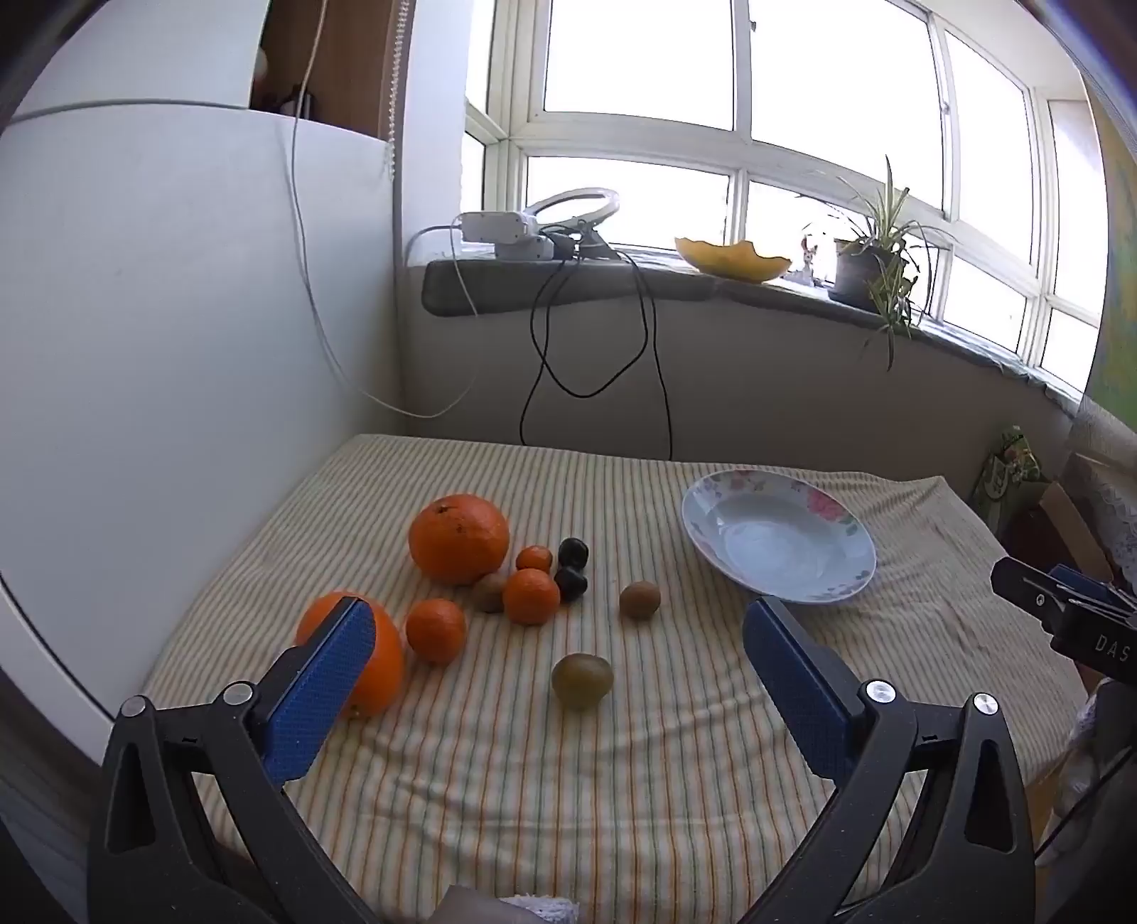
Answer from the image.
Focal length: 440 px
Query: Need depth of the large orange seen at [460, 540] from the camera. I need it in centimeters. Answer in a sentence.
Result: From the lens, the large orange seen at [460, 540] is about 28.6 cm away.
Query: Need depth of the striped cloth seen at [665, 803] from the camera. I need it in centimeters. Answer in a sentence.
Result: From the lens, the striped cloth seen at [665, 803] is about 17.0 cm away.
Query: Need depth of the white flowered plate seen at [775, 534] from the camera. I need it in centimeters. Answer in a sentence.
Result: From the lens, the white flowered plate seen at [775, 534] is about 35.7 cm away.
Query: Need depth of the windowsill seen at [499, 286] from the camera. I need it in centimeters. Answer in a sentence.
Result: From the lens, the windowsill seen at [499, 286] is about 57.2 cm away.
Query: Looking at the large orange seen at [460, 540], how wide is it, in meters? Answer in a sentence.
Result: The span of the large orange seen at [460, 540] from edge to edge is 0.072 m.
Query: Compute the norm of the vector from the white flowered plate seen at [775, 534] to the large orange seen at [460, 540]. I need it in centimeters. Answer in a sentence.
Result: The white flowered plate seen at [775, 534] and the large orange seen at [460, 540] are 27.0 cm apart.
